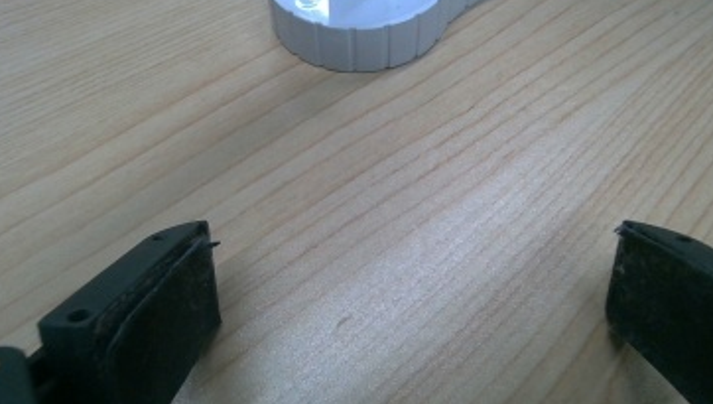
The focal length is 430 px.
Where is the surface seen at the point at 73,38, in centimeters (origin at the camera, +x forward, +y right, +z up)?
(14.3, -9.3, 5.4)

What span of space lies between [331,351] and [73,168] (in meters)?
0.087

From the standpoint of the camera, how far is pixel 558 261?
101mm

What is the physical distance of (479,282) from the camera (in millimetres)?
98

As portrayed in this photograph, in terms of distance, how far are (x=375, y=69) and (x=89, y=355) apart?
0.347ft

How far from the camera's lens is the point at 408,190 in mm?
111

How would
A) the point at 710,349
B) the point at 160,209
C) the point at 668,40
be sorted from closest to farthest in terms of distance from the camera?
the point at 710,349, the point at 160,209, the point at 668,40

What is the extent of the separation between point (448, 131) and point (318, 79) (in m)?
0.042

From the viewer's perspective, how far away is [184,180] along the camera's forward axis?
0.115 m

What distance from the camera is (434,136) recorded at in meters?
0.119

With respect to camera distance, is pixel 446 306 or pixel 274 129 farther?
pixel 274 129

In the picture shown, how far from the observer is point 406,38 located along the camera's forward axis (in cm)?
12.6

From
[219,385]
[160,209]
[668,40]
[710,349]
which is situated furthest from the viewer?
[668,40]

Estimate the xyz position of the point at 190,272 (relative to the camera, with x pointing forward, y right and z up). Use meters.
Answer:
(0.075, -0.029, -0.012)

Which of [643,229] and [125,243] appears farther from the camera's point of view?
[125,243]

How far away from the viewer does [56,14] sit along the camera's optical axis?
0.149m

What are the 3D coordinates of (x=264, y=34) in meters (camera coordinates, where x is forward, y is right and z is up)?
(0.141, -0.030, 0.055)

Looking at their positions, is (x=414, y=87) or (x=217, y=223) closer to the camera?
(x=217, y=223)

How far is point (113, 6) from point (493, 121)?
0.439 ft

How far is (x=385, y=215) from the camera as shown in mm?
108

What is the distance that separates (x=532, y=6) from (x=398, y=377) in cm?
12.8

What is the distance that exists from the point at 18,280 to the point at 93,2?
0.333 feet

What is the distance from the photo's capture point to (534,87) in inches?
5.02
